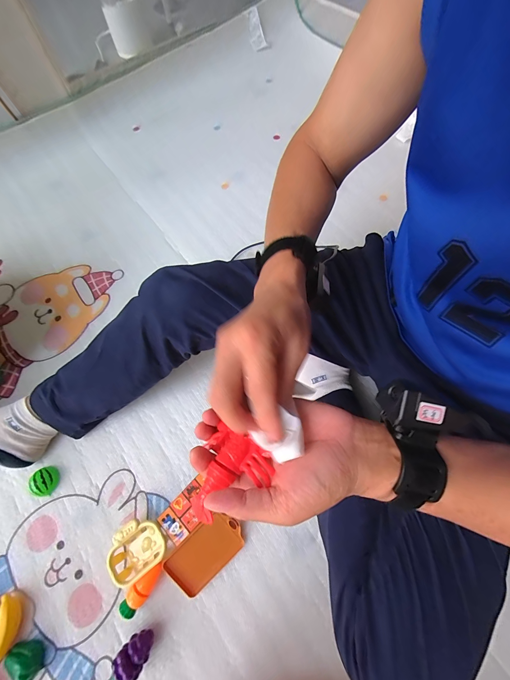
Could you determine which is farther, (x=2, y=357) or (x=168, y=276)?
(x=2, y=357)

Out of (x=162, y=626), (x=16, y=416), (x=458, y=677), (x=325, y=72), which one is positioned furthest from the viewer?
(x=325, y=72)

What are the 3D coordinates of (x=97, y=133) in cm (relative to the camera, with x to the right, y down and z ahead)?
(-48.1, -63.1, 83.0)

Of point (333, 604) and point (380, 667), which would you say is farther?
point (333, 604)

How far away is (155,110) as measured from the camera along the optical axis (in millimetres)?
919

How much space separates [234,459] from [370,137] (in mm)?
359

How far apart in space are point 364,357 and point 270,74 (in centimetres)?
122.2

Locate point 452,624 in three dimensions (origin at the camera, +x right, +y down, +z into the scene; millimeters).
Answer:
(205, 296, 282)

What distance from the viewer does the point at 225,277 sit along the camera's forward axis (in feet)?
1.37

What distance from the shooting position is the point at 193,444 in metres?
0.53

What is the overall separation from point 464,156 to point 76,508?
0.73 meters

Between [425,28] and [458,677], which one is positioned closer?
[425,28]

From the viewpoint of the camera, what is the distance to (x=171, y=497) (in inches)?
19.56

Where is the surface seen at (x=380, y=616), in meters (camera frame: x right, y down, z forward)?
(0.134, 0.294, 0.289)

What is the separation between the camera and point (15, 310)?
26.15 inches

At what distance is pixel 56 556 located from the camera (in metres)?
0.47

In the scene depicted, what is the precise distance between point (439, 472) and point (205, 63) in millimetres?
1374

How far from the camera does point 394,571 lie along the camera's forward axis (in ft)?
0.99

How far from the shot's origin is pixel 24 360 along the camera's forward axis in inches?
24.13

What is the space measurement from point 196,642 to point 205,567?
0.10 m

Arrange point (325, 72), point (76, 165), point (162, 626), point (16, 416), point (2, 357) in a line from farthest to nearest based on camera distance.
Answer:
1. point (325, 72)
2. point (76, 165)
3. point (2, 357)
4. point (16, 416)
5. point (162, 626)

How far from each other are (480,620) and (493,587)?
36 mm

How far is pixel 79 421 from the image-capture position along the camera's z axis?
0.50 m
